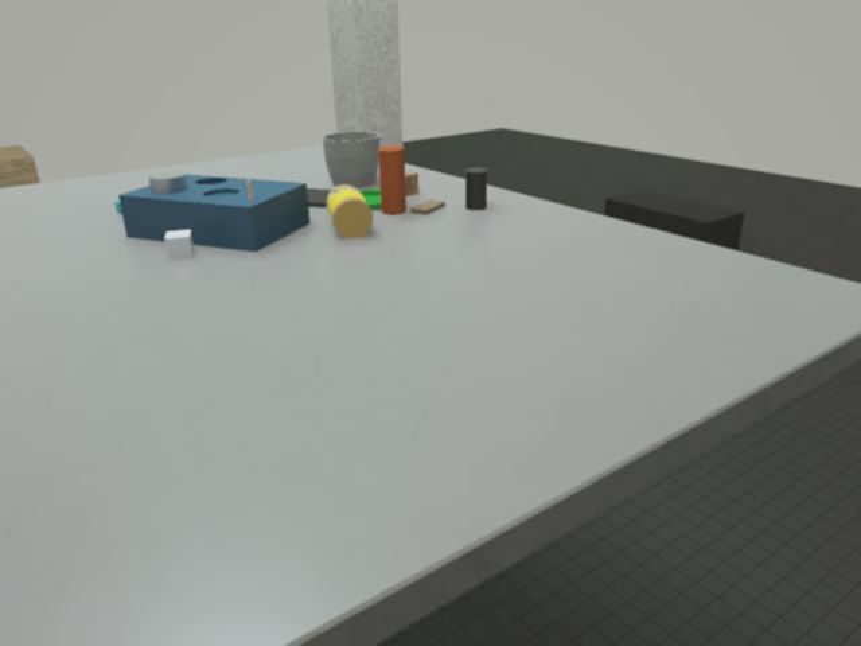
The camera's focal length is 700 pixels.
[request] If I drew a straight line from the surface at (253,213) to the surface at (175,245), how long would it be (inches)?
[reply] 3.6
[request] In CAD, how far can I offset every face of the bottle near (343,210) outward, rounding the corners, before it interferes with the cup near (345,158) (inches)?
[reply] 5.5
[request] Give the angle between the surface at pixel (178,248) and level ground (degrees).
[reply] 90
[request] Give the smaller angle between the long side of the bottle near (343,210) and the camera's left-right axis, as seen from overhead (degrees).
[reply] 76
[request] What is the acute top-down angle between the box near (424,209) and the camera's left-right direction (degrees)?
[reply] 60
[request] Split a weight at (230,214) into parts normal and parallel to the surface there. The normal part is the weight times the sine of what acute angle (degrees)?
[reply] 0
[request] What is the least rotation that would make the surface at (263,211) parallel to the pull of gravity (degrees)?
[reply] 0
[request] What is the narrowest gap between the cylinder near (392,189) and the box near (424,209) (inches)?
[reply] 0.3
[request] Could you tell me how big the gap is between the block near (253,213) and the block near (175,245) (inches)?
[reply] 0.8
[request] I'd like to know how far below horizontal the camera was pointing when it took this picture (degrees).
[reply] 24
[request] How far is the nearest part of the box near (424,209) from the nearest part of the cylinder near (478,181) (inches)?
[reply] 1.1
